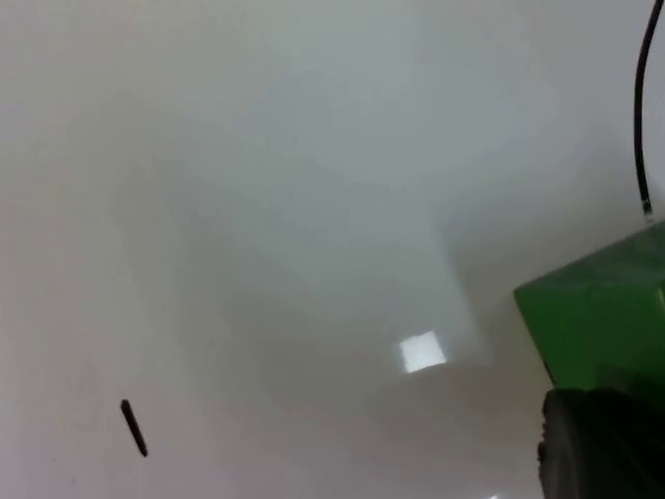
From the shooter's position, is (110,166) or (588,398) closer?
(588,398)

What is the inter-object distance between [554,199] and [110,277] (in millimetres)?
106

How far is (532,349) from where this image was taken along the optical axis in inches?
5.99

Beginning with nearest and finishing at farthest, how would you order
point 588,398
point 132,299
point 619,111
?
1. point 588,398
2. point 132,299
3. point 619,111

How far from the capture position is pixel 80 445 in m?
0.136

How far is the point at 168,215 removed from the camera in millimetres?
143

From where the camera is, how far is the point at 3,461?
13.3 centimetres

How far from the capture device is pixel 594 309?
0.383 ft

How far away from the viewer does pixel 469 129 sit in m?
0.156

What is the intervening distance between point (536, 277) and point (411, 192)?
3.7 cm

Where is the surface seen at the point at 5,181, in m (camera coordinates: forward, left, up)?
(0.139, 0.071, 0.017)

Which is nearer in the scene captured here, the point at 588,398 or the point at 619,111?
the point at 588,398

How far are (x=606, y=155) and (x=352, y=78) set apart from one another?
0.217 feet

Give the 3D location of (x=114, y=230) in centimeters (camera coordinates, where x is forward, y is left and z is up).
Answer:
(14.1, 4.9, 0.7)

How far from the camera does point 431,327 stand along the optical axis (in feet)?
0.491

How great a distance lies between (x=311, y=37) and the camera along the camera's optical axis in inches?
5.98

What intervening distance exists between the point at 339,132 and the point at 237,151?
2.4 cm

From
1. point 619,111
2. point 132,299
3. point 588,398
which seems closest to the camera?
point 588,398

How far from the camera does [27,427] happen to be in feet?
0.441

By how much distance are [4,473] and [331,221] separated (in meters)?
0.087

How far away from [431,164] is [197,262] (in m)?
0.060

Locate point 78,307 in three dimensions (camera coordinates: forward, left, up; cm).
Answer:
(13.8, 5.6, -1.0)
